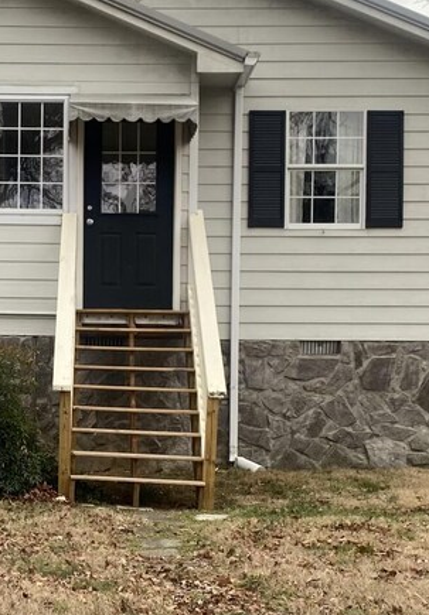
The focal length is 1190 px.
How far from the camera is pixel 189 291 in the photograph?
451 inches

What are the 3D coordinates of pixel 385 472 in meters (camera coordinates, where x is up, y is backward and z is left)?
(-1.59, -12.03, -1.65)

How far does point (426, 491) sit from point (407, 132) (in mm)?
3540

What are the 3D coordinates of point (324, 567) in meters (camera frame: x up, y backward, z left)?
(-1.57, -7.57, -0.66)

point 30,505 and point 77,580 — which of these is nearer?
point 77,580

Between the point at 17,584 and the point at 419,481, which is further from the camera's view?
the point at 419,481

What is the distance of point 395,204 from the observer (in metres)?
12.1

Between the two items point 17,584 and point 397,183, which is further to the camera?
point 397,183

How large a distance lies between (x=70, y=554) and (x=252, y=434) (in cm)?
474

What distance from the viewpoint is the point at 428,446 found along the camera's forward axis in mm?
12385

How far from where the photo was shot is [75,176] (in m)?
11.4

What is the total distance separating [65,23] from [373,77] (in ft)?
10.4

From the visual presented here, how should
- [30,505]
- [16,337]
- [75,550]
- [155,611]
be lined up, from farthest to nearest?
1. [16,337]
2. [30,505]
3. [75,550]
4. [155,611]

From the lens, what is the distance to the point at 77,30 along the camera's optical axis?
11107 mm

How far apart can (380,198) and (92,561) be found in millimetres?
5732

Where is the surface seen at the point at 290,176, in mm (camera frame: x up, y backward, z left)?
(1336, -12140, -778)

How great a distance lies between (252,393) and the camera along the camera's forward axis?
12295 millimetres

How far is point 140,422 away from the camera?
11.8 meters

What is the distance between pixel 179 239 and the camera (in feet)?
37.9

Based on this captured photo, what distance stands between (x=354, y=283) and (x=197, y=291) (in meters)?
2.17

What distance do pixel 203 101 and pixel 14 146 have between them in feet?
6.69

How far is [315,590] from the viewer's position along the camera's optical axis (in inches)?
274

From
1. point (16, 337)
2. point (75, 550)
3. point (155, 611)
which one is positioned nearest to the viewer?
point (155, 611)
